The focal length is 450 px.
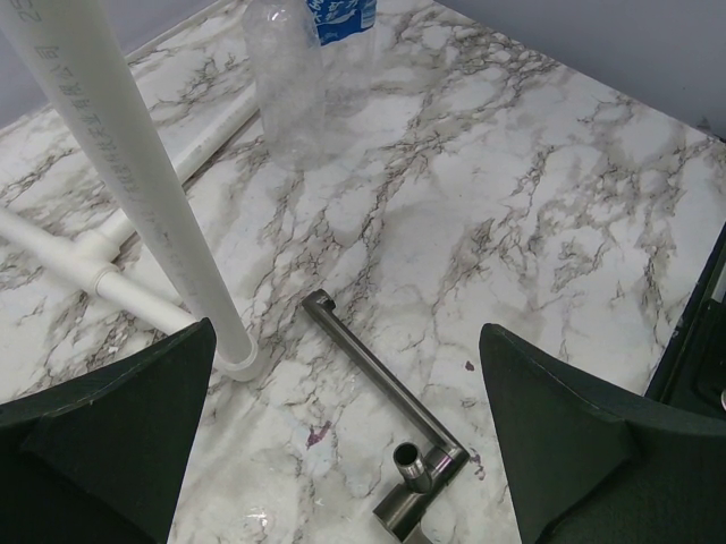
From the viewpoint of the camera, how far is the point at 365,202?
1.592 feet

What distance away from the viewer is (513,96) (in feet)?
1.90

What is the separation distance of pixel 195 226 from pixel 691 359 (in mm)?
451

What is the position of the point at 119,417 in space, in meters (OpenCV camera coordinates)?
(-0.052, 0.029, 0.093)

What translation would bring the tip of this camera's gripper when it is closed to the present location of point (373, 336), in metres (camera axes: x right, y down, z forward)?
(0.013, 0.035, 0.264)

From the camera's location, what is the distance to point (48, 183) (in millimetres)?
477

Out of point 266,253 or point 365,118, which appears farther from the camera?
point 365,118

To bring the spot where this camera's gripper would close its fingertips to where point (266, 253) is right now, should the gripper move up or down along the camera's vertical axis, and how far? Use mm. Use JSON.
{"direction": "up", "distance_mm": 43}

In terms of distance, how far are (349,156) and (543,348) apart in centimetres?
29.5

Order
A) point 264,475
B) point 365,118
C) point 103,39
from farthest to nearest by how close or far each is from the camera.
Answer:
point 365,118, point 264,475, point 103,39

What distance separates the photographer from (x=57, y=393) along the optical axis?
0.09 m

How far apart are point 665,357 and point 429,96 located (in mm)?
399

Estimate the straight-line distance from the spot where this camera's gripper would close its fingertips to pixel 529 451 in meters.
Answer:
0.07

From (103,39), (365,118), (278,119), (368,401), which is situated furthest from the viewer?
(365,118)

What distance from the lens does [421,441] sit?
0.37 m

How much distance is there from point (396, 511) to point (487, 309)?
0.20 metres

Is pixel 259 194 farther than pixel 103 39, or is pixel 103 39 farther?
pixel 259 194

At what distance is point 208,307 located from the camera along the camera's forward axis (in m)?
0.26

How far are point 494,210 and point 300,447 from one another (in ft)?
1.03

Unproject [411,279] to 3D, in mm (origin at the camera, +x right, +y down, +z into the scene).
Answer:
(44, 2, 443)

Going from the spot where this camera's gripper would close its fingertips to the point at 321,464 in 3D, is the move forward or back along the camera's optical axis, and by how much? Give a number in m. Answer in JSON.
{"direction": "forward", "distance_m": 0.210}

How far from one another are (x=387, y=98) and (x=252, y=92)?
167 mm

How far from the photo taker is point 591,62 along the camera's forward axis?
0.63 meters

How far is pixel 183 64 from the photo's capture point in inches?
22.73

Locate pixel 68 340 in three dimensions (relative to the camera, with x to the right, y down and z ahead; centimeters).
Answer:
(-26.8, 5.7, 39.6)

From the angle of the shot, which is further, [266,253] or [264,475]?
[266,253]

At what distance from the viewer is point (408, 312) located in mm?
426
